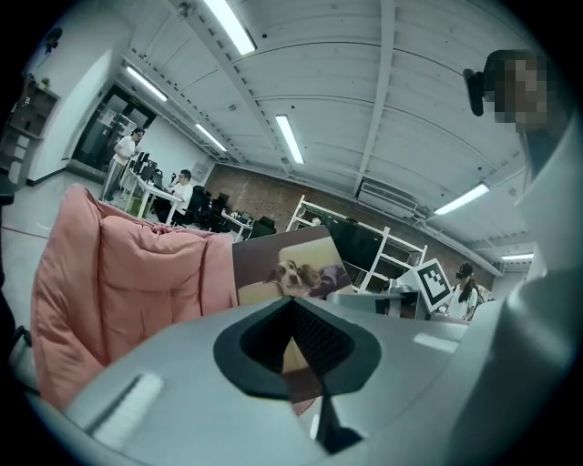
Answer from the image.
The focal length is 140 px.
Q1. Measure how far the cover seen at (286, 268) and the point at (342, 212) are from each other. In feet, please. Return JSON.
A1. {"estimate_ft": 12.4}

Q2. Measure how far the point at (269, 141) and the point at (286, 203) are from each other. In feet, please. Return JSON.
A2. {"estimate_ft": 6.0}

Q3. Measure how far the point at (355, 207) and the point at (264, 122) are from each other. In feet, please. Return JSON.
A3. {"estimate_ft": 10.1}

